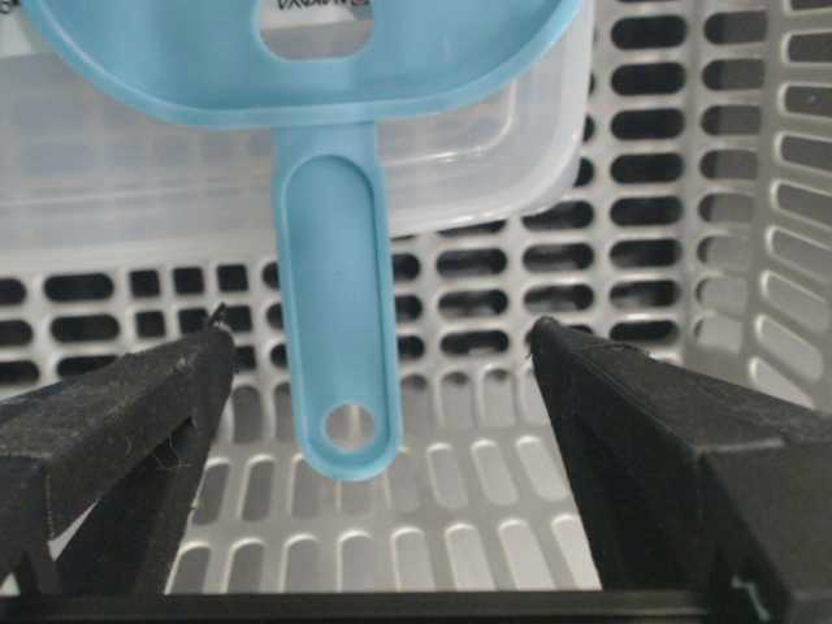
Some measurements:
How long is the handle @ <328, 189>?
(A) 14 cm
(B) 5 cm
(C) 8 cm
(C)
The handle @ <328, 189> is how far from the camera?
(A) 9 cm
(B) 4 cm
(C) 2 cm
(D) 18 cm
(D)
Does the width of the handle @ <328, 189> exceed 5.3 cm?
(A) No
(B) Yes
(A)
